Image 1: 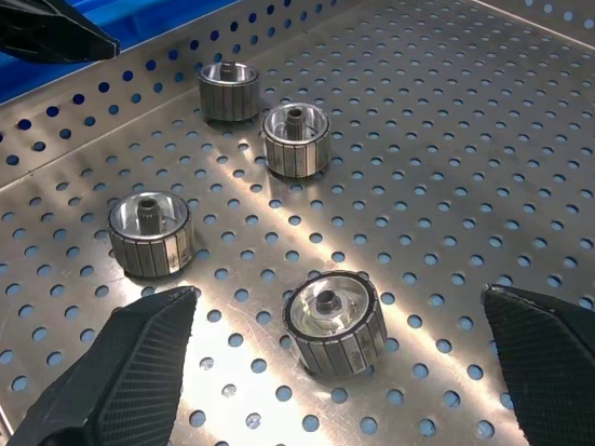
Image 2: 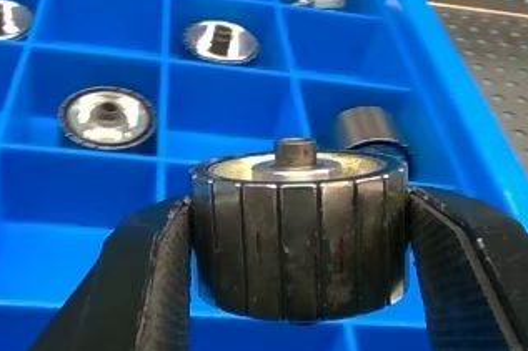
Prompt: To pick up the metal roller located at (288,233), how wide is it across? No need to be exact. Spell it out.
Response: Three centimetres.

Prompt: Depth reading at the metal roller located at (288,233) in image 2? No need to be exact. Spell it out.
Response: Ten centimetres.

